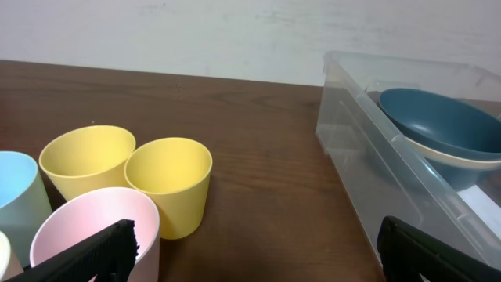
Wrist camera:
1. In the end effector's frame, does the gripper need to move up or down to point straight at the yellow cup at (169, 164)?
down
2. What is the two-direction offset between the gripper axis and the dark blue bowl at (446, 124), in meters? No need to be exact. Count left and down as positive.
-0.31, +0.08
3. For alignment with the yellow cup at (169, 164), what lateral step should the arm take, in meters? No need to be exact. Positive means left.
+0.09
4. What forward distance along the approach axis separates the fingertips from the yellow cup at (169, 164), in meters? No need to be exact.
0.16
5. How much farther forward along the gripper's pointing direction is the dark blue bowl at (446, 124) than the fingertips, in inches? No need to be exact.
12
